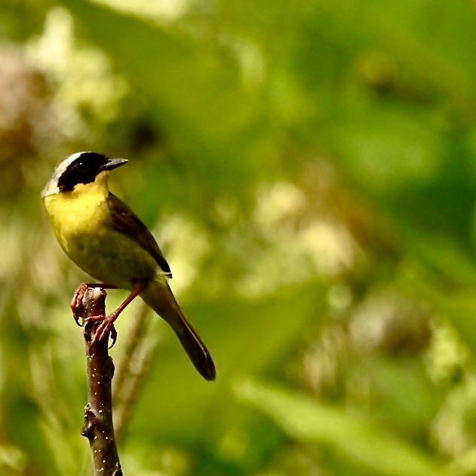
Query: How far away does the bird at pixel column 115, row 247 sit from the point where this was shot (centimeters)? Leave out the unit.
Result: 83.8
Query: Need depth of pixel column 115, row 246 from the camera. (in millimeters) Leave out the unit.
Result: 838
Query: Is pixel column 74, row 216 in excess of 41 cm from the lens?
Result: Yes
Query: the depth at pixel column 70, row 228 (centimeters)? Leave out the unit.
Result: 82.8
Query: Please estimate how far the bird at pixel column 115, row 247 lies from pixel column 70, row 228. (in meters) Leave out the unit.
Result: 0.022
